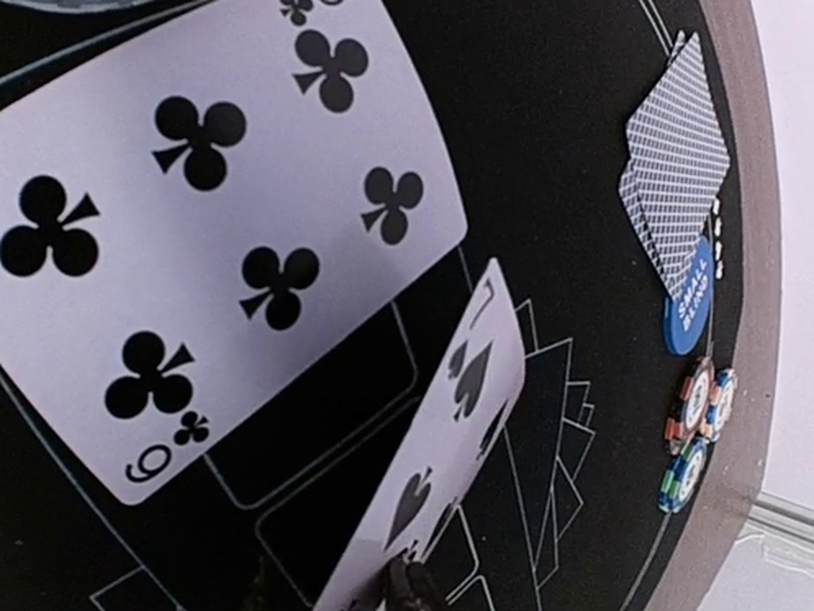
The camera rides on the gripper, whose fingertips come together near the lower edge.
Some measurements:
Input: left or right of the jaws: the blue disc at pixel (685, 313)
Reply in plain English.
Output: Relative to the gripper, the blue disc at pixel (685, 313) is on the right.
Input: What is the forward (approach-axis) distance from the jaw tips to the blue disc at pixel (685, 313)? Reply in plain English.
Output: The forward distance from the fingertips along the gripper's pointing direction to the blue disc at pixel (685, 313) is 105 millimeters.
